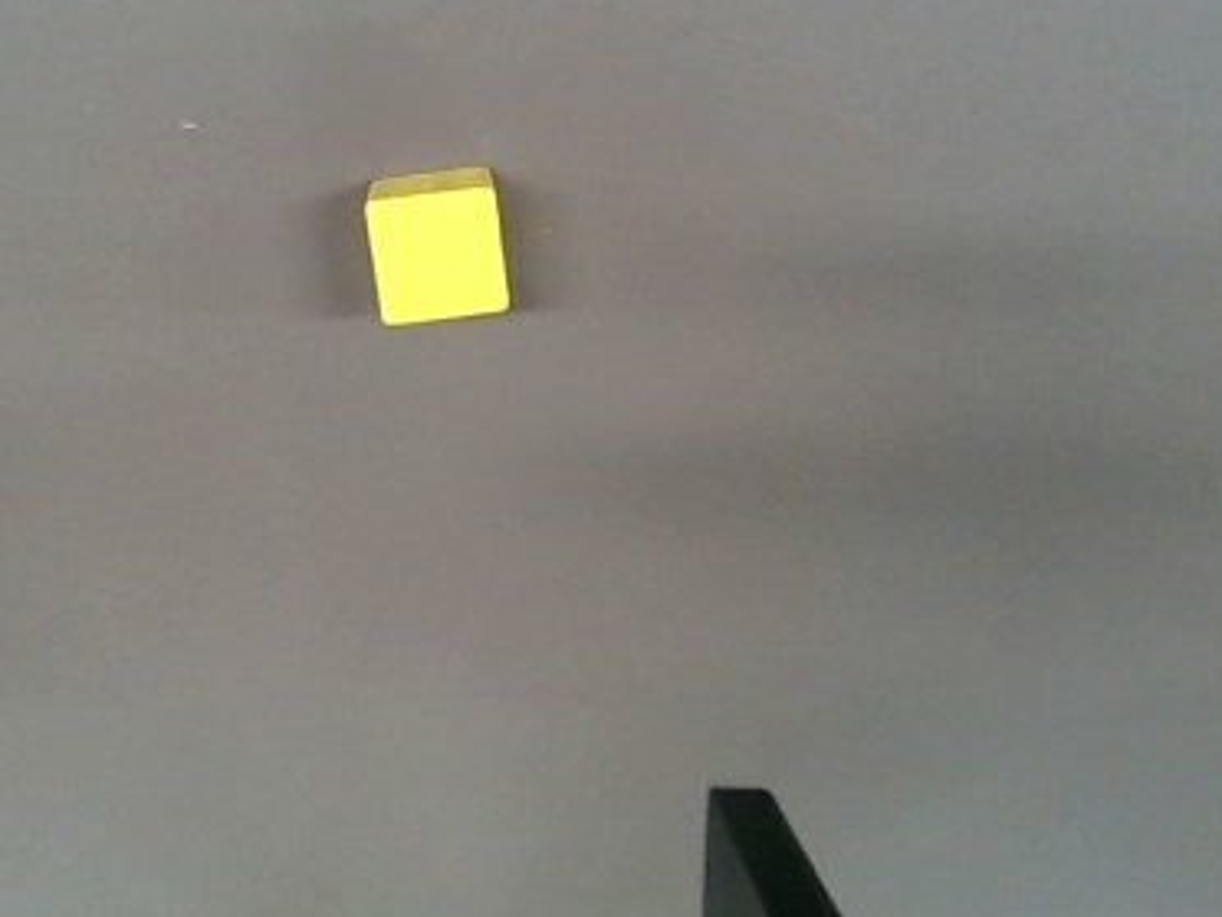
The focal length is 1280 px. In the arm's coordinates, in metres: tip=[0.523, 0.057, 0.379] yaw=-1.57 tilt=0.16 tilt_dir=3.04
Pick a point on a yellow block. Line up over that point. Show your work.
Yellow block: pixel (438, 254)
Going straight down, the gripper lands at: (405, 272)
Offset right in the picture ≈ 0.013 m
Offset up in the picture ≈ 0.006 m
Picture right, in the arm's axes = (cos(yaw), sin(yaw)) = (cos(-1.57), sin(-1.57)) = (0.001, -1.000)
Picture up, in the arm's axes = (-sin(yaw), cos(yaw)) = (1.000, 0.001)
Move = offset right × picture right + offset up × picture up = 0.013 × (0.001, -1.000) + 0.006 × (1.000, 0.001) = (0.006, -0.013) m
Target = tip + move = (0.523, 0.057) + (0.006, -0.013) = (0.529, 0.044) m
Distance to move = √(0.006² + (-0.013)²) = 0.014 m
Lined up already (within 0.02 m)? 0.014 < 0.02, so yes
